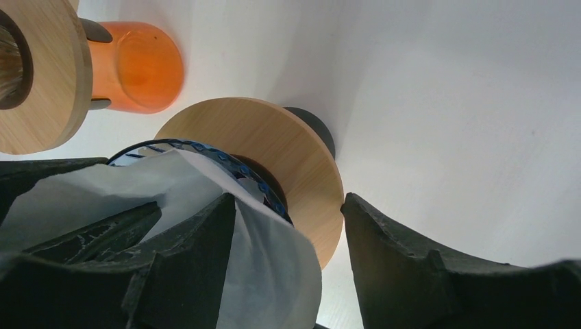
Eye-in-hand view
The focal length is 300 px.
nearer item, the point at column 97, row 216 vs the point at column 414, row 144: the point at column 97, row 216
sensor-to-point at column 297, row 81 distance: 11.1 inches
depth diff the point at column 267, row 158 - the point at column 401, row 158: -4.8 inches
